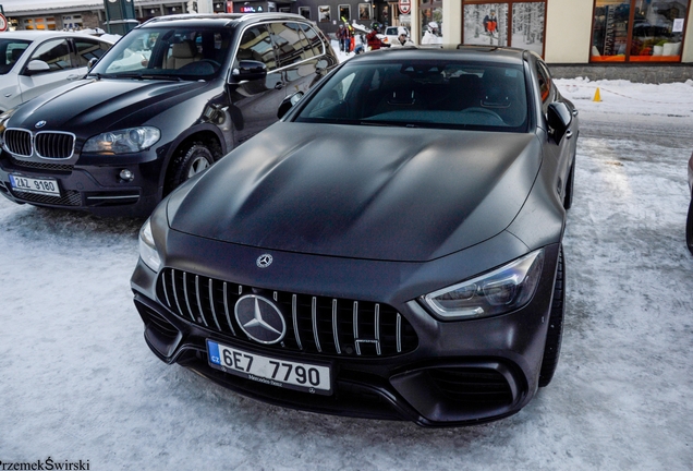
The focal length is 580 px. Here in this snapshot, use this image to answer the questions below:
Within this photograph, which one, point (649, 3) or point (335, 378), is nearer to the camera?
point (335, 378)

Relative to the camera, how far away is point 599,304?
3.43 metres

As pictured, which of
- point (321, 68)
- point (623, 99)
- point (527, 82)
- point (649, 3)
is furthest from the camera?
point (649, 3)

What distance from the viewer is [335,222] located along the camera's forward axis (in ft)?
7.64

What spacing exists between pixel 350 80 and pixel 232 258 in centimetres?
212

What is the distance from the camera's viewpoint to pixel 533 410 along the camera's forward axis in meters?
2.52

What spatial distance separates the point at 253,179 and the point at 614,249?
9.22ft

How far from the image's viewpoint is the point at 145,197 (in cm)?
445

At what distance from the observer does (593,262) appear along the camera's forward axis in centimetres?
402

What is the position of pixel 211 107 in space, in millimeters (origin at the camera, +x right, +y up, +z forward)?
(-1161, 1104, 5031)

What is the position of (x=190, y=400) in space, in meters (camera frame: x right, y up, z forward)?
(-0.71, -0.75, 2.64)

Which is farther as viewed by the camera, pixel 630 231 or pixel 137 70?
pixel 137 70

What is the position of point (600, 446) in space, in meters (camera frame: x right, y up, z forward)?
(1.00, -0.83, 2.29)

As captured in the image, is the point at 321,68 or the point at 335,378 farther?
the point at 321,68

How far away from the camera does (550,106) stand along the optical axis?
3479 millimetres

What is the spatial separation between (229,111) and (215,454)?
358 cm

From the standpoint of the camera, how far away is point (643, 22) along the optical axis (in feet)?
48.1

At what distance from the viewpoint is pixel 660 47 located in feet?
48.0

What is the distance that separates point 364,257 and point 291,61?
4.65 metres

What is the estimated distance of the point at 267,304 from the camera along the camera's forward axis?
2.12 m

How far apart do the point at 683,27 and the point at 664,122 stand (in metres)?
6.70

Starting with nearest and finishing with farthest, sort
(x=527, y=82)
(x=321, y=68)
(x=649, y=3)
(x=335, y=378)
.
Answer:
(x=335, y=378), (x=527, y=82), (x=321, y=68), (x=649, y=3)

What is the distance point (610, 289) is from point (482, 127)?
1.33 metres
